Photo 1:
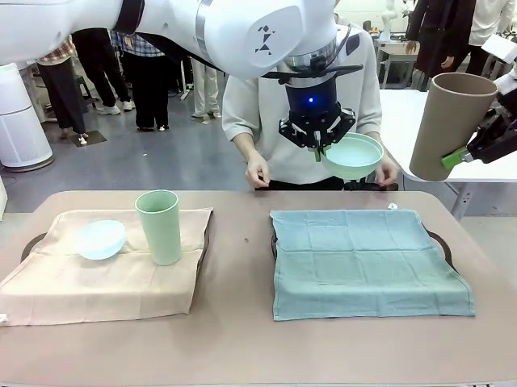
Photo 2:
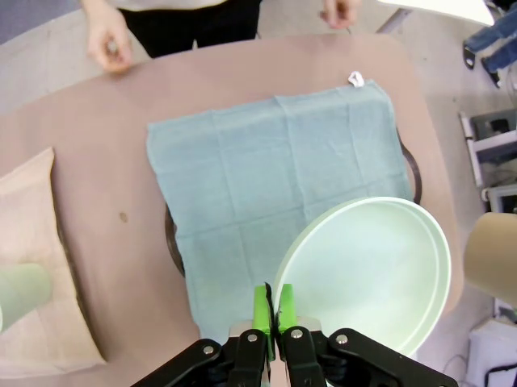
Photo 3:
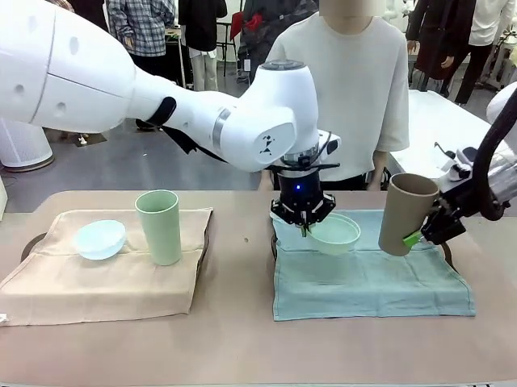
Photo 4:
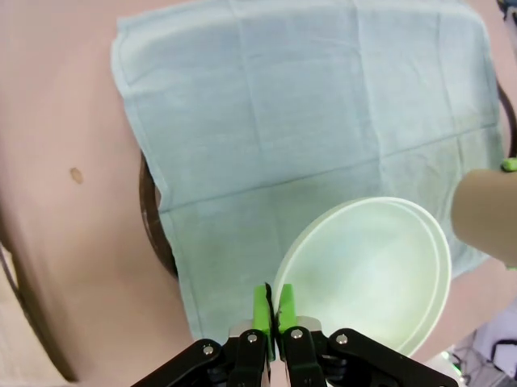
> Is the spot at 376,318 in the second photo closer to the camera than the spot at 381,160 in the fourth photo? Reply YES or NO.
YES
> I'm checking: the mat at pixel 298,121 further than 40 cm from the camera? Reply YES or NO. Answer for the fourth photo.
NO
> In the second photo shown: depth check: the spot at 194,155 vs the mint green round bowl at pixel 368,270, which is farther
spot at 194,155
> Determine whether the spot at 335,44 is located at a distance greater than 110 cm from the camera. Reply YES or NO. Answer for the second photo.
NO
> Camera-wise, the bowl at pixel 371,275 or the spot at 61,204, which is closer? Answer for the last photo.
bowl at pixel 371,275
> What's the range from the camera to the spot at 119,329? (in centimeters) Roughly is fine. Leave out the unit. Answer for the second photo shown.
38
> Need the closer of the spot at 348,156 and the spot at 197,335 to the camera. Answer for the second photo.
spot at 197,335
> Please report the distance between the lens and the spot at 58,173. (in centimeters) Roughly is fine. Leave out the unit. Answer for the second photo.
37
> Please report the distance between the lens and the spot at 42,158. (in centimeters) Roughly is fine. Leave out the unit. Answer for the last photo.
20
